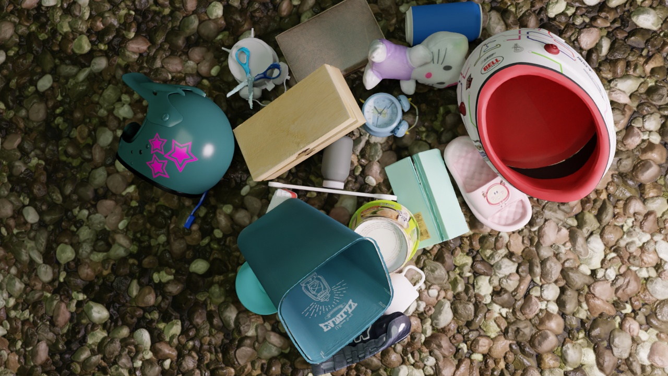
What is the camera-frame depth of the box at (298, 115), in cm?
95.5
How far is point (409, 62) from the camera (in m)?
0.911
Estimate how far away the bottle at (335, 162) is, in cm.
99.7
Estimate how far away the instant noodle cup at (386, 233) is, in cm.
94.4
